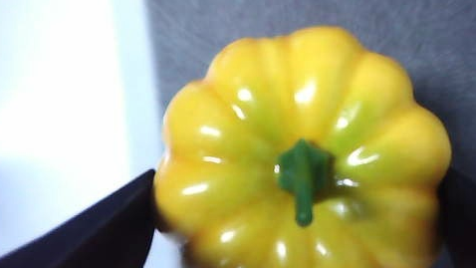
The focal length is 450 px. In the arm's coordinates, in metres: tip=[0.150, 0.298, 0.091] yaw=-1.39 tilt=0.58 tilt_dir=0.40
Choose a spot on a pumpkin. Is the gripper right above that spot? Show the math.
Pumpkin: pixel (304, 127)
Where the gripper would land: (300, 183)
Offset right in the picture ≈ 0.003 m
Offset up in the picture ≈ 0.014 m
Picture right, in the arm's axes = (cos(yaw), sin(yaw)) = (cos(-1.39), sin(-1.39)) = (0.180, -0.984)
Picture up, in the arm's axes = (-sin(yaw), cos(yaw)) = (0.984, 0.180)
Move = offset right · picture right + offset up · picture up = 0.003 · (0.180, -0.984) + 0.014 · (0.984, 0.180) = (0.014, 0.000) m
New position = tip + move = (0.150, 0.298) + (0.014, 0.000) = (0.164, 0.298) m
Distance to move = √(0.014² + 0.000²) = 0.014 m
Lined up (within 0.02 m)? 0.014 < 0.02, so yes
